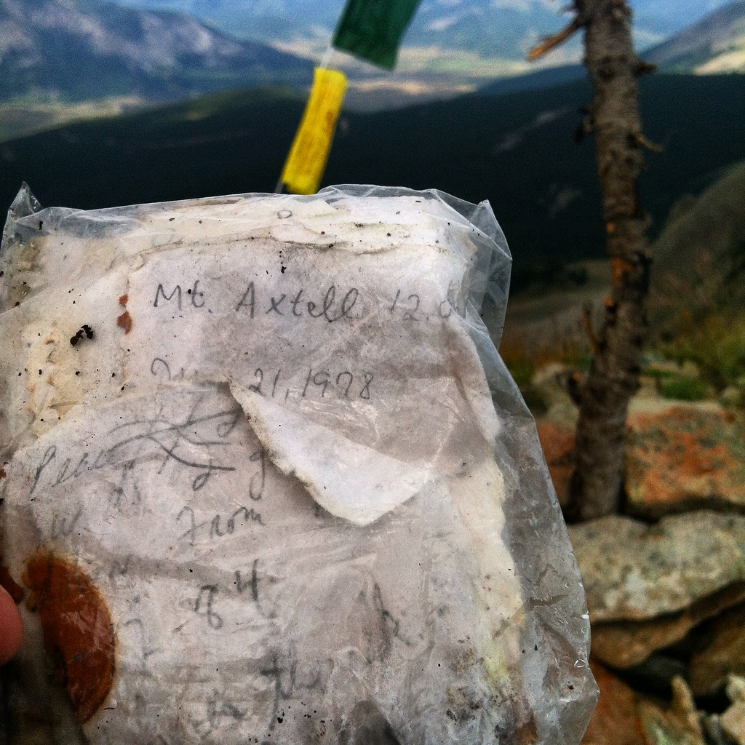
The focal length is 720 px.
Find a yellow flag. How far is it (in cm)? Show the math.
Position in the image: (314, 132)
Edges: (297, 192), (334, 70)
Size in the image = sqrt((334 - 297)**2 + (192 - 70)**2) = 127 px
True size ~ 18.0 cm
Distance from the camera = focal length * true size / size in the image = 720 * 18.0 / 127 = 102.0 cm
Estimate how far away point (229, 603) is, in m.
0.497
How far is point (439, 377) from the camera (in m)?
0.540
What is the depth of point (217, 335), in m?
0.533
